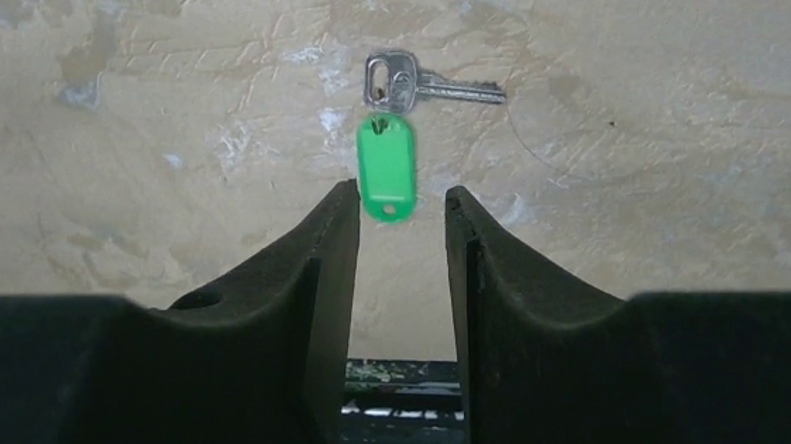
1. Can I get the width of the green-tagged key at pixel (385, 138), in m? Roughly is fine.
0.02 meters
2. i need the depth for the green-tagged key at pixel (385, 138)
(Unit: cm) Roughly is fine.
22 centimeters
